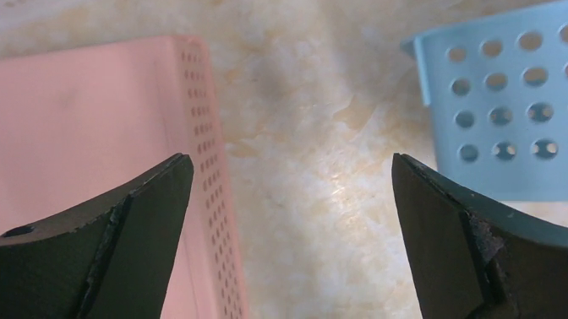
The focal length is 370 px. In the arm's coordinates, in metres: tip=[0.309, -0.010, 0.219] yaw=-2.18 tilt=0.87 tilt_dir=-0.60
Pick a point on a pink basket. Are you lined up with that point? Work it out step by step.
Pink basket: pixel (53, 125)
Going straight down, the gripper lands at: (294, 137)
Error right in the picture ~ -0.176 m
Error up in the picture ~ 0.013 m
Picture right, in the arm's axes = (cos(yaw), sin(yaw)) = (cos(-2.18), sin(-2.18)) = (-0.572, -0.820)
Picture up, in the arm's axes = (-sin(yaw), cos(yaw)) = (0.820, -0.572)
Move = error right * picture right + error up * picture up = -0.176 * (-0.572, -0.820) + 0.013 * (0.820, -0.572) = (0.111, 0.137) m
New position = tip + move = (0.309, -0.010) + (0.111, 0.137) = (0.420, 0.127) m
Distance to move = sqrt(0.111**2 + 0.137**2) = 0.176 m
Lined up (within 0.02 m)? 0.176 >= 0.02, so no
